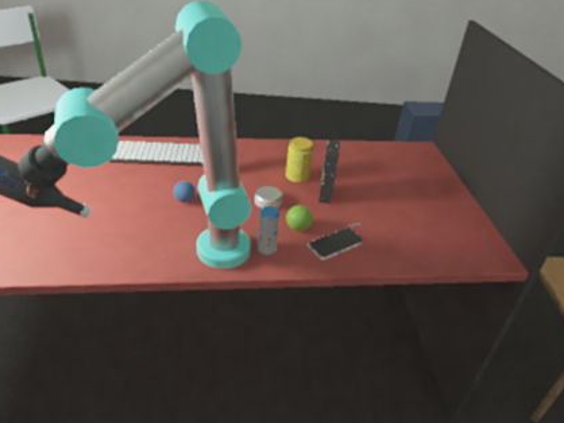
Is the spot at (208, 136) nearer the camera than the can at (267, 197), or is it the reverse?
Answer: The spot at (208, 136)
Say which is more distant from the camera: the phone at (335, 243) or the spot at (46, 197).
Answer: The phone at (335, 243)
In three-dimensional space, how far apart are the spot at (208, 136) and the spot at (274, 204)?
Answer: ~0.46 m
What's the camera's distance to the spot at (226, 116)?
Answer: ~1.02 m
